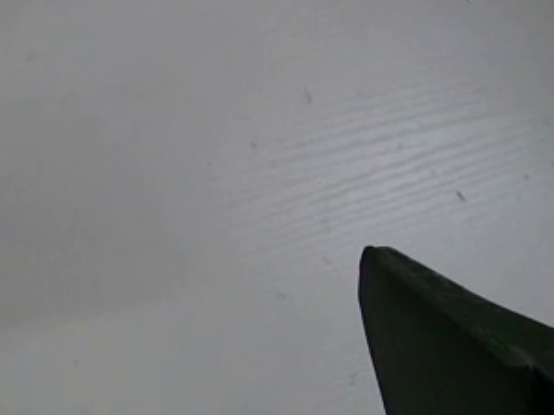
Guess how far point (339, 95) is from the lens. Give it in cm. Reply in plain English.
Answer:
In camera coordinates, point (339, 95) has a depth of 33.9 cm.
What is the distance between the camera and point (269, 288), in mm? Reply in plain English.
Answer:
Looking through the camera, point (269, 288) is about 321 mm away.
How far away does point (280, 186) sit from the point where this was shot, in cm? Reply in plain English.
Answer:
Along the camera's viewing axis, point (280, 186) is 33.0 cm out.
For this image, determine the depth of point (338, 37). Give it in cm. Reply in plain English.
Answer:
The z-distance from the camera to point (338, 37) is 34.4 cm.
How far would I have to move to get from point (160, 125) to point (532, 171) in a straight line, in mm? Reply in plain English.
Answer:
A straight line from point (160, 125) to point (532, 171) would be 166 mm long.
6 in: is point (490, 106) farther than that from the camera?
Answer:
Yes.
